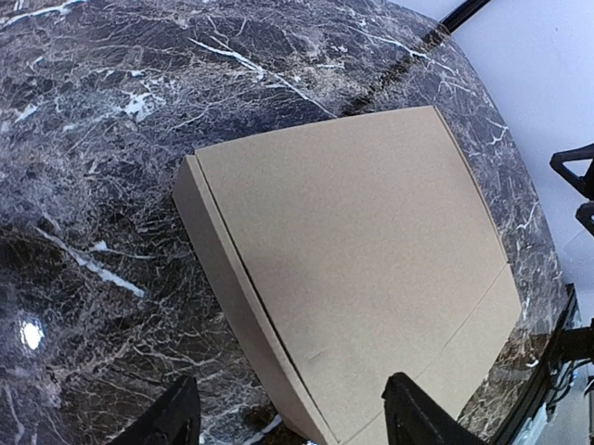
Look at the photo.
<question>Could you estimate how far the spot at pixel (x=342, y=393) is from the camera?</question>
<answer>0.155 meters.</answer>
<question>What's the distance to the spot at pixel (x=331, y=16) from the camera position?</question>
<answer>0.373 meters.</answer>
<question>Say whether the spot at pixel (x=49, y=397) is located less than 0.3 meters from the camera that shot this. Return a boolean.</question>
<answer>True</answer>
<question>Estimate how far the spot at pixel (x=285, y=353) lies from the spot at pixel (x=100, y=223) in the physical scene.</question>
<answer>0.140 meters.</answer>
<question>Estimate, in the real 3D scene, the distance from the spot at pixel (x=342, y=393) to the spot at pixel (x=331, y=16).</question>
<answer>0.438 meters.</answer>
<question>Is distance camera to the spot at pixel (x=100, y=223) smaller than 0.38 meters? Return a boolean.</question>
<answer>True</answer>
